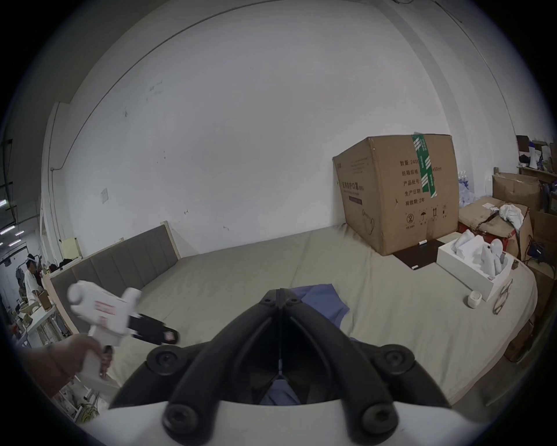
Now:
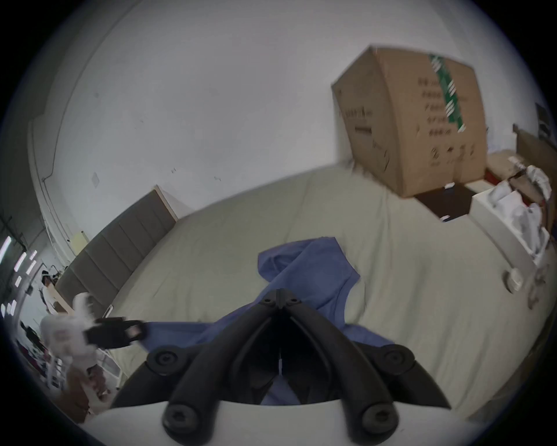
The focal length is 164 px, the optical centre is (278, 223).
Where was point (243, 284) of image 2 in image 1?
hidden
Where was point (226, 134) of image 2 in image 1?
[240, 190]
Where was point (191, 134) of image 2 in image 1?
[209, 183]
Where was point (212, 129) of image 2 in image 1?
[229, 183]
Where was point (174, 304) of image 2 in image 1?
[188, 329]
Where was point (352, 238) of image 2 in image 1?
[343, 285]
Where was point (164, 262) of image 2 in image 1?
[171, 293]
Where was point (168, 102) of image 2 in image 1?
[192, 148]
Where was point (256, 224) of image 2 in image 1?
[264, 272]
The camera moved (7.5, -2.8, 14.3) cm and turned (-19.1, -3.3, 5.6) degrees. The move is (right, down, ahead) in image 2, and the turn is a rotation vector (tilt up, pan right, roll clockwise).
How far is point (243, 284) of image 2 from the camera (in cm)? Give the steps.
Match in image 1: hidden, so can't triangulate
Estimated depth ≈ 39.9 cm
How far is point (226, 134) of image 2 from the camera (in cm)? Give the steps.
Match in image 1: (240, 190)
Lens distortion: too large to triangulate
Estimated depth ≈ 93.5 cm
